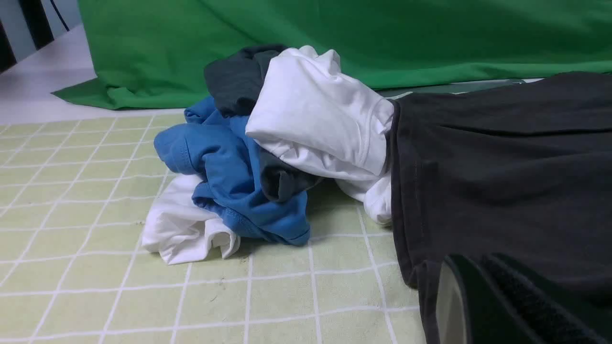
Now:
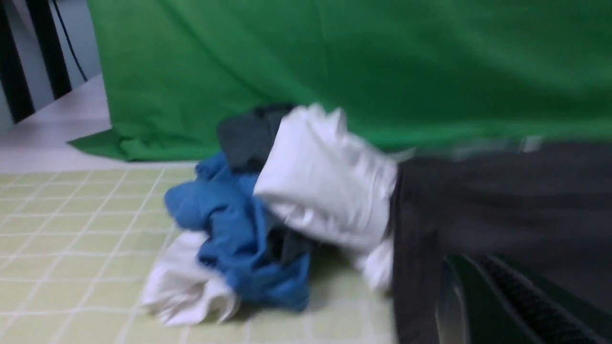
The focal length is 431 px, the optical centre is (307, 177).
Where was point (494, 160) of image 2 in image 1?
[490, 97]
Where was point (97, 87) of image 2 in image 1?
[79, 36]
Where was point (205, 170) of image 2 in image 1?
[195, 114]
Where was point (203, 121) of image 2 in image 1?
[191, 66]
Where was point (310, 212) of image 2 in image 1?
[304, 150]
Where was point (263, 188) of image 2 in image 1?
[255, 127]
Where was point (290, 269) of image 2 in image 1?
[289, 205]
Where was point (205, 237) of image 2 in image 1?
[200, 179]
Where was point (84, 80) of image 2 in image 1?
[66, 30]
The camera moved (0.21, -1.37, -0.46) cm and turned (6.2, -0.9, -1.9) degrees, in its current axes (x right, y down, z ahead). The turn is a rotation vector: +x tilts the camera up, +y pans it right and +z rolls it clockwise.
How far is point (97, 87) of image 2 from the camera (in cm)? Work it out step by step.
Match in image 1: (79, 36)
Lens distortion: small
Without the rotation = (79, 36) rotated by (-6.2, 0.9, 1.9) degrees = (98, 80)
Parallax in y = 80 - 87 = -7 px, too small to triangulate
Depth ≈ 99.0 cm
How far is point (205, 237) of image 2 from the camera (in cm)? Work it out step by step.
Match in image 1: (200, 179)
Lens distortion: small
Without the rotation = (200, 179) rotated by (-6.2, 0.9, 1.9) degrees = (206, 222)
Parallax in y = 222 - 237 = -15 px
Pixels from centre = 222 - 177 = 45 px
Depth = (focal length * move down - pixels from centre * move ahead) / parallax = (431 * (-1.37) - 45 * (-0.46)) / (-15) = (-590.47 - (-20.7)) / (-15) = -569.77 / (-15) = 38.0 cm
